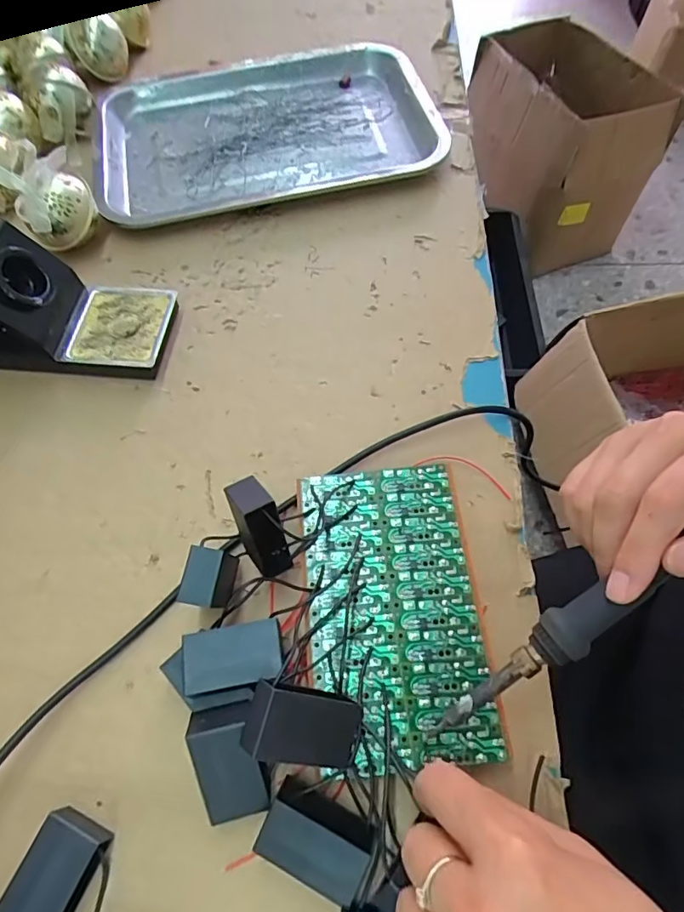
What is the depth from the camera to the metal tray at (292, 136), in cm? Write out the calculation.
Opposite edges: (92, 165), (431, 99)
Physical size across the view ≈ 32.1 cm
Size in the image = √((431 − 92)² + (165 − 99)²) = 345 px
Focal length ≈ 510 px
Distance from the camera = focal length × physical size ÷ size in the image = 510 × 32.1 ÷ 345 = 47.5 cm
